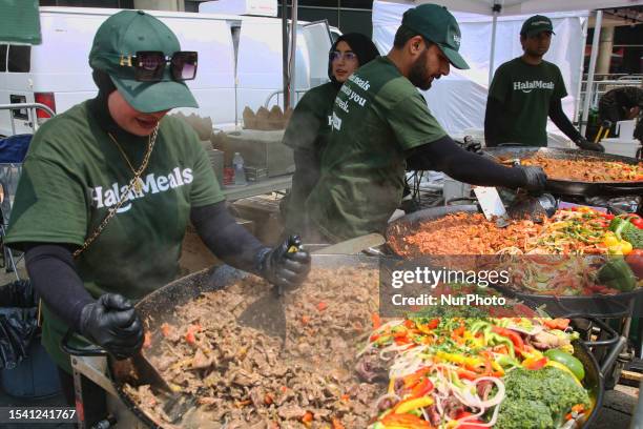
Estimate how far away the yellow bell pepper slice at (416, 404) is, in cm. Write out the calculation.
Edges: (393, 411), (433, 399)
True size ≈ 12.1 cm
Size in the image = √((433 − 393)² + (411 − 399)²) = 42 px
Focal length ≈ 530 px
Depth = focal length × true size / size in the image = 530 × 12.1 / 42 = 152.7 cm
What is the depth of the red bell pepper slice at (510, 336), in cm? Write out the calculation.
Edges: (494, 327), (523, 348)
True size ≈ 12.9 cm
Size in the image = √((523 − 494)² + (348 − 327)²) = 36 px
Depth = focal length × true size / size in the image = 530 × 12.9 / 36 = 189.9 cm
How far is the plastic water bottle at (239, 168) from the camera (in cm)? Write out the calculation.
Edges: (236, 152), (240, 185)
True size ≈ 34.3 cm
Size in the image = √((240 − 236)² + (185 − 152)²) = 33 px
Depth = focal length × true size / size in the image = 530 × 34.3 / 33 = 550.9 cm
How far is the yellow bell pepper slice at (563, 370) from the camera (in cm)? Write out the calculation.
Edges: (546, 362), (581, 382)
True size ≈ 13.2 cm
Size in the image = √((581 − 546)² + (382 − 362)²) = 40 px
Depth = focal length × true size / size in the image = 530 × 13.2 / 40 = 174.9 cm
